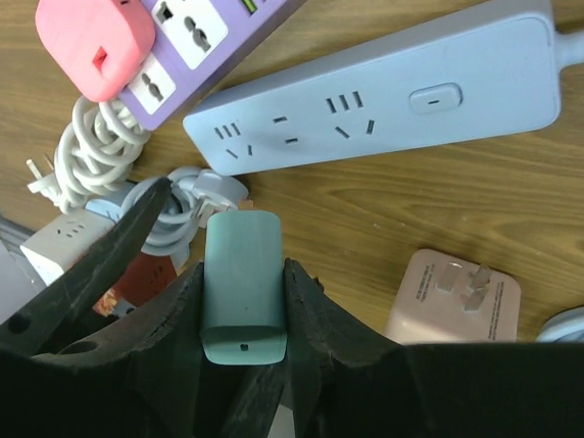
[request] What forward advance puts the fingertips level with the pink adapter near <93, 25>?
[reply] 0.116 metres
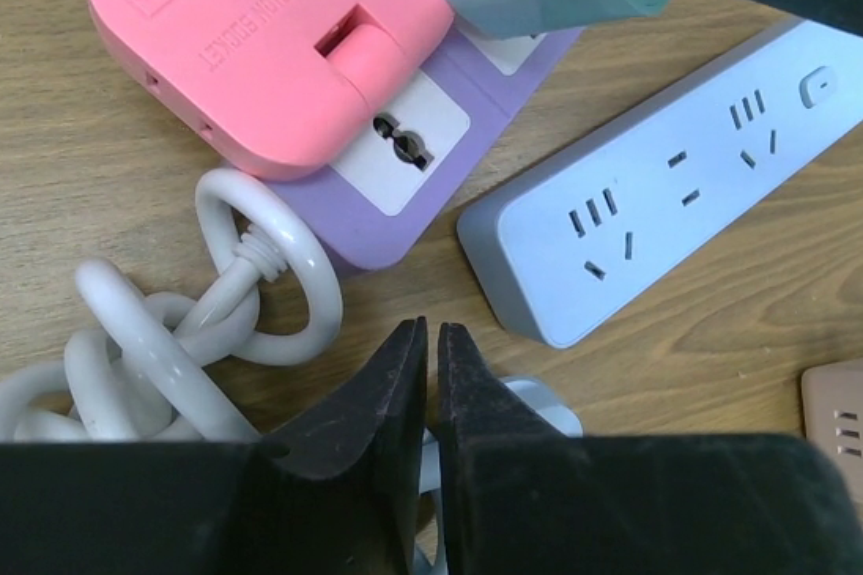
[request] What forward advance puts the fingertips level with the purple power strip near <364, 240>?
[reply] 0.010 metres
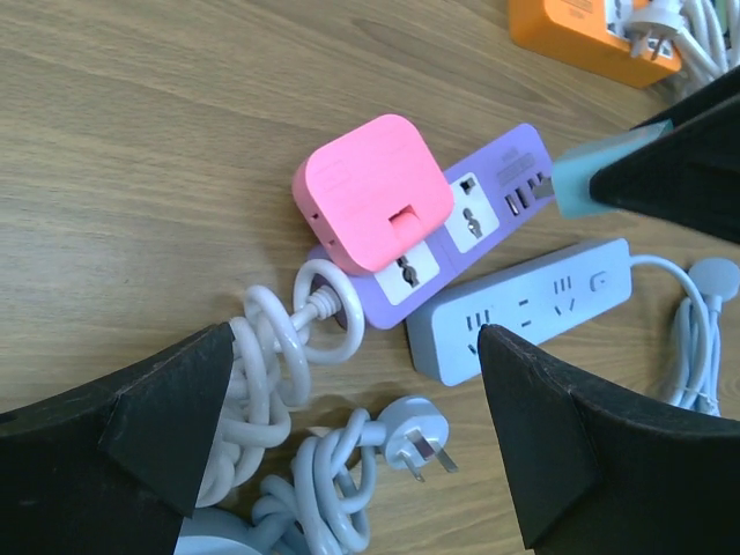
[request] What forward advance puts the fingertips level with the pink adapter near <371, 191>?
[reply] 0.068 metres
